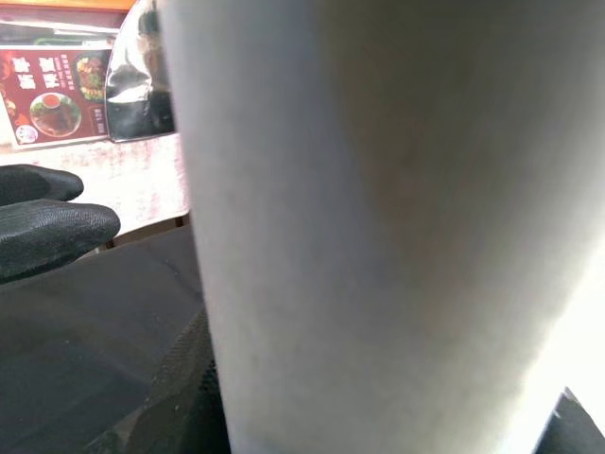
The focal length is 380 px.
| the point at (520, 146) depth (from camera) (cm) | 4.2 |
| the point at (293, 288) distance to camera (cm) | 5.2 |
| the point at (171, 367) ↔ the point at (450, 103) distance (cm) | 6.5 |
